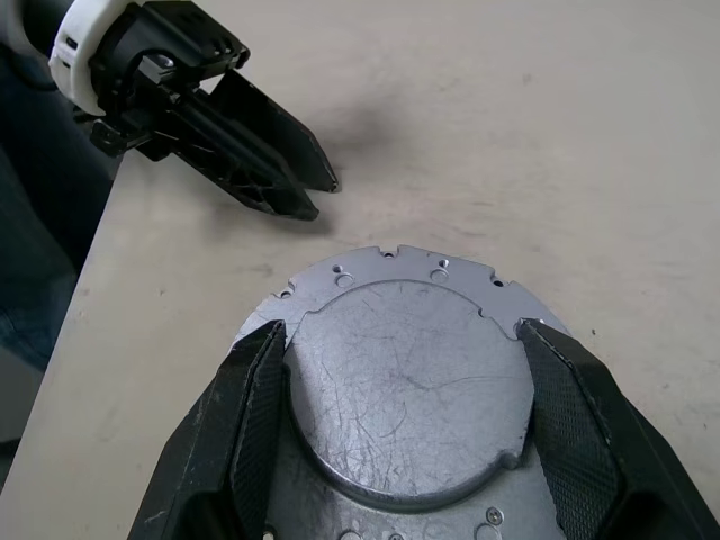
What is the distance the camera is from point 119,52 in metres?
0.159

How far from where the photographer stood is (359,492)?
8.2cm

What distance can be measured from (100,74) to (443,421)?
169 mm

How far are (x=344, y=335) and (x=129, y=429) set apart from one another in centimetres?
9.1

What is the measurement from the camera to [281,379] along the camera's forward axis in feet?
0.318

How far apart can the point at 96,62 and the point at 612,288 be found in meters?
0.206

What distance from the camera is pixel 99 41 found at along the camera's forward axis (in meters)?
0.160

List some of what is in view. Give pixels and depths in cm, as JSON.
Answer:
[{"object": "lid", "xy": [407, 388], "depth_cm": 9.5}]

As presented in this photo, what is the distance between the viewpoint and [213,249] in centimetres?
19.8

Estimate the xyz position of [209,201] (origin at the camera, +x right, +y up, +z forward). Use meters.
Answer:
(-0.071, 0.033, 0.218)

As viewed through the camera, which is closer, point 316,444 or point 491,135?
point 316,444

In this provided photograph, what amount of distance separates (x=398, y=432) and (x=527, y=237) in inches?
4.75

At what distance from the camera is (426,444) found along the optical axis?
87 mm

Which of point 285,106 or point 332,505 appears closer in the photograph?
point 332,505

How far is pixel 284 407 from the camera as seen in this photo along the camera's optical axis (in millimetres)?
95

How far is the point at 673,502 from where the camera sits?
60mm

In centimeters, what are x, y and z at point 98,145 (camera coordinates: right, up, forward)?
(-9.7, 4.7, 16.7)

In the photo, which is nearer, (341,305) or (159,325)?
(341,305)
